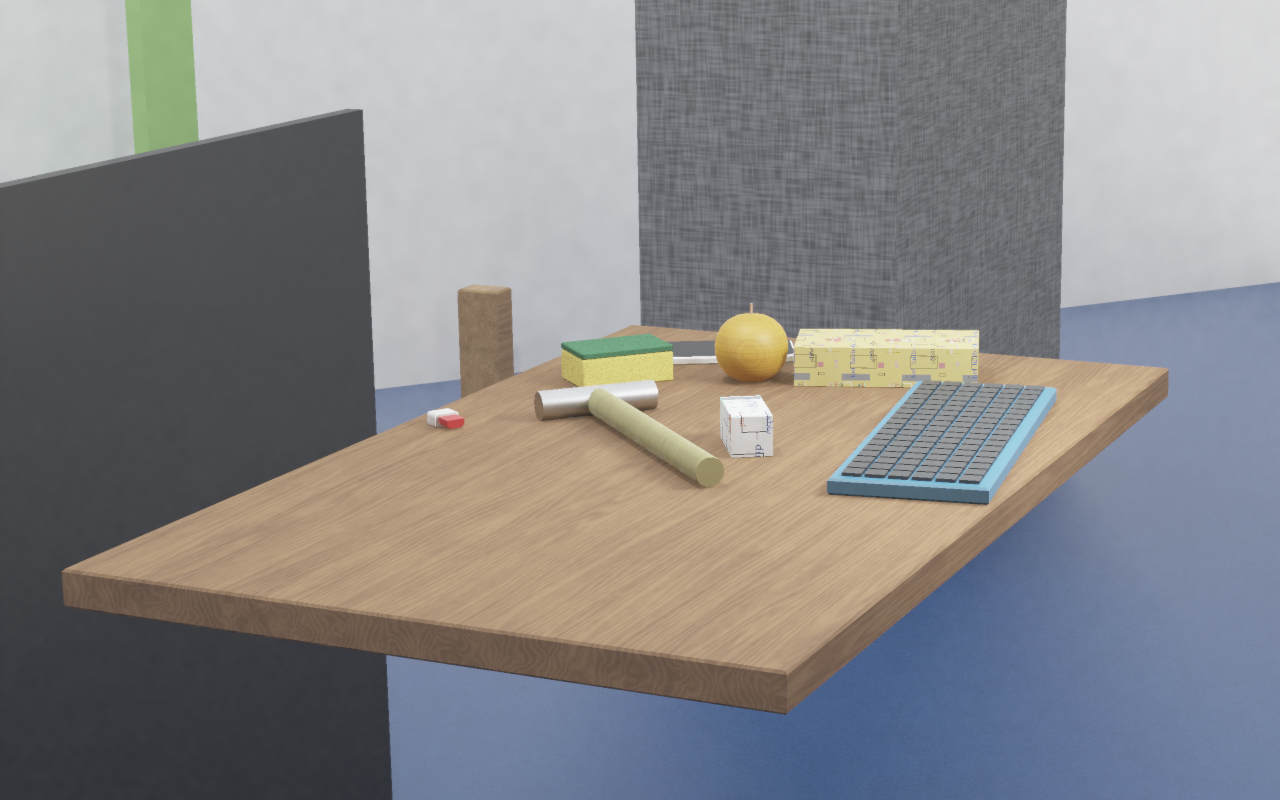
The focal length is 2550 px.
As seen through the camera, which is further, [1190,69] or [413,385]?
[1190,69]

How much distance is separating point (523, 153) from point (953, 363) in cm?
302.4

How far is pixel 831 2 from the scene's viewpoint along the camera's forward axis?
3.79 metres

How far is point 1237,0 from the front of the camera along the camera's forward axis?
602.1 cm

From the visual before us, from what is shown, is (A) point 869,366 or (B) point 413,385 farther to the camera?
(B) point 413,385

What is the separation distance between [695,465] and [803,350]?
37.2 cm

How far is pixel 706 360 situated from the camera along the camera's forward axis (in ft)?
8.22

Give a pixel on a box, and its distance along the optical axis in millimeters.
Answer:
(884,357), 2390 millimeters

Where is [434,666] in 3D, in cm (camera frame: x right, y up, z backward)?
(-28.9, -37.5, -358.8)

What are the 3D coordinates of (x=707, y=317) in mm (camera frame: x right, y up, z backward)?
(106, 129, -3992)

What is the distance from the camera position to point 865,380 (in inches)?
94.41

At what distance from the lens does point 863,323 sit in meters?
3.88

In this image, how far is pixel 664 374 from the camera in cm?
243.5

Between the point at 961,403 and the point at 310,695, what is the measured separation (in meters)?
0.91

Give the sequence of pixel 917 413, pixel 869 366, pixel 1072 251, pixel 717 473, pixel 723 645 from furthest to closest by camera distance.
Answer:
pixel 1072 251
pixel 869 366
pixel 917 413
pixel 717 473
pixel 723 645

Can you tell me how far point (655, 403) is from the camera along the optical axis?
7.609 ft

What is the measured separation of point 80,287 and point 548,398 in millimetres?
467

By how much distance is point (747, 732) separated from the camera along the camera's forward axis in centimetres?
331.4
